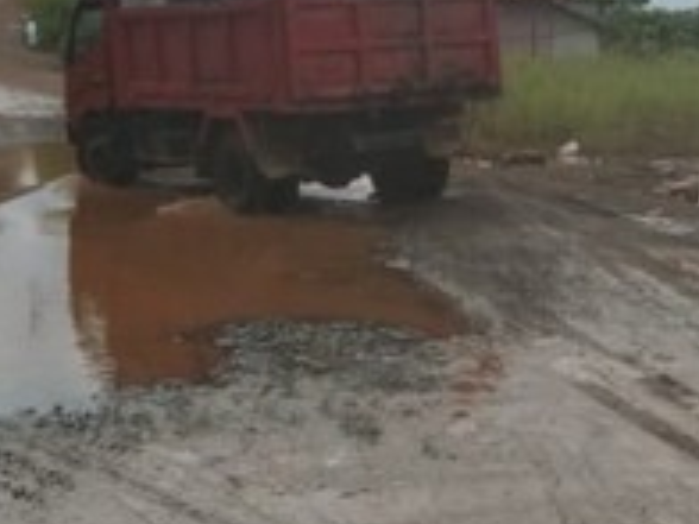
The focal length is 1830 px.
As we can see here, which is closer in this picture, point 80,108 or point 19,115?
point 80,108

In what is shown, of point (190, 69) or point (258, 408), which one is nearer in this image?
point (258, 408)

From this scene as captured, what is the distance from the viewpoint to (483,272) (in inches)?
522

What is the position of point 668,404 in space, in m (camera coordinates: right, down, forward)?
(1.53, 0.69, 8.71)

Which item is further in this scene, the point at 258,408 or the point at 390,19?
the point at 390,19

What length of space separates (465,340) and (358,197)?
8.27 metres

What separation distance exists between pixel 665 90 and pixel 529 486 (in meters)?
19.8

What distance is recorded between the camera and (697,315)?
36.9ft

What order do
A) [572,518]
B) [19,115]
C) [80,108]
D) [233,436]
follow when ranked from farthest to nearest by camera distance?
[19,115] → [80,108] → [233,436] → [572,518]

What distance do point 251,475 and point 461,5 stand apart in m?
10.1

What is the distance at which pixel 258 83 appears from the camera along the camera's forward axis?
16.8 m

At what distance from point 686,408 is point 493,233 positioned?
6.83 metres

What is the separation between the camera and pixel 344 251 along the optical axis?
14.6 m

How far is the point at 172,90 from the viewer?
1874cm

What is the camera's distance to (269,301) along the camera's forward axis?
483 inches

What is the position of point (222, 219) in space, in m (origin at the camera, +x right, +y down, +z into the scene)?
(-1.16, -0.40, 17.24)

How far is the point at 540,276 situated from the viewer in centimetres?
1299

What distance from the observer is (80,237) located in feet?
53.9

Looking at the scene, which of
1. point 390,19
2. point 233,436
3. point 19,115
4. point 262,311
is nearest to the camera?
point 233,436

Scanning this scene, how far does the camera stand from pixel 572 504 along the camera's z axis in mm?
7064

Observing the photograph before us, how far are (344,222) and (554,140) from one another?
8.74 meters

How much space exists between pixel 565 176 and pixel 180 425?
13.0 m

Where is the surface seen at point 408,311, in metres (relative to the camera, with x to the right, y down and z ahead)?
(0.38, 0.31, 11.67)
